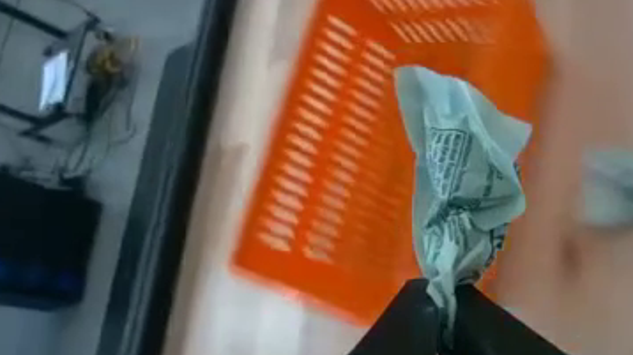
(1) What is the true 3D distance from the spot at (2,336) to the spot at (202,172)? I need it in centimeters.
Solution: ~307.2 cm.
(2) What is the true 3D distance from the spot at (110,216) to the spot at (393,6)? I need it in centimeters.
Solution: ~245.4 cm.
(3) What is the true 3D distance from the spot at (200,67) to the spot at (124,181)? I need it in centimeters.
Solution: ~222.6 cm.
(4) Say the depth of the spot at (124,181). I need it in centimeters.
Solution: ~254.6 cm.
